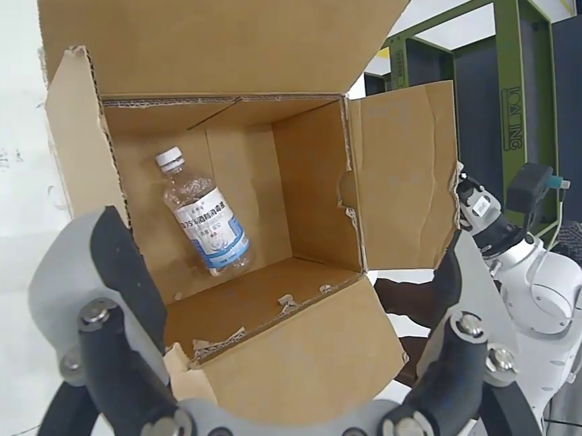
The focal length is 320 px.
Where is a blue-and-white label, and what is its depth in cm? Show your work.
Pixel: (210, 225)
Edges: (196, 202), (232, 262)
Apparent span = sqrt((232 - 196)^2 + (262 - 202)^2) = 70 px
Physical span ≈ 7.9 cm
Depth = focal length * physical span / apparent span = 320 * 7.9 / 70 = 36.1 cm
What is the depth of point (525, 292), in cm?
43.5
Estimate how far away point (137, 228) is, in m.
0.398
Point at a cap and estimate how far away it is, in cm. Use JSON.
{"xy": [175, 154], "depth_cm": 34.0}
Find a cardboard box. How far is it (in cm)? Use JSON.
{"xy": [229, 55], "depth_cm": 25.6}
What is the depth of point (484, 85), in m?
1.136
